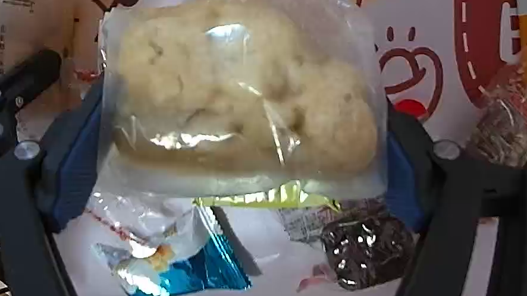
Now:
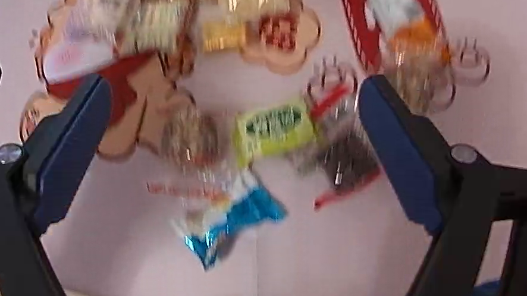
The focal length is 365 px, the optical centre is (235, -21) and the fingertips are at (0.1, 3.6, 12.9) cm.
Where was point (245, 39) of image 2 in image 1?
out of view
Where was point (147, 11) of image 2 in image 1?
out of view
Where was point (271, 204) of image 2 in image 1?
[232, 263]
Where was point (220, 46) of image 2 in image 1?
out of view
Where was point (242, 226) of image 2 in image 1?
[182, 294]
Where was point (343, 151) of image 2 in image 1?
[364, 242]
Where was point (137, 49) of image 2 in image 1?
out of view
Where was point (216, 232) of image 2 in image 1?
out of view
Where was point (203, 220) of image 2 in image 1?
[128, 271]
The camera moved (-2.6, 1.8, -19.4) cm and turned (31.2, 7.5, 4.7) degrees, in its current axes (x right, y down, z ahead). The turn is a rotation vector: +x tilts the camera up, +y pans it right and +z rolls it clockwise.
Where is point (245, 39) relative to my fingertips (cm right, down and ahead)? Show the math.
In image 1: out of view, so can't triangulate
Depth ≈ 32.9 cm
Right of the camera = (x − centre x) × depth ÷ focal length = (245 − 235) × 32.9 ÷ 365 = 0.9 cm
Down from the camera = (y − centre y) × depth ÷ focal length = (39 − (-21)) × 32.9 ÷ 365 = 5.4 cm
From the fingertips = (right, down, depth) − fingertips = (0.9, 5.4, 32.9) − (0.1, 3.6, 12.9) = (0.8, 1.8, 20.0) cm
Between the fingers? no
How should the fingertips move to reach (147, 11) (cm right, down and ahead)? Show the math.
In image 1: out of view, so can't triangulate
Depth ≈ 37.8 cm
Right of the camera ≈ -9.4 cm
Down from the camera ≈ 3.4 cm
From the fingertips = (right, down, depth) − fingertips = (-9.4, 3.4, 37.8) − (0.1, 3.6, 12.9) = (-9.5, -0.2, 24.9) cm
Between the fingers? no
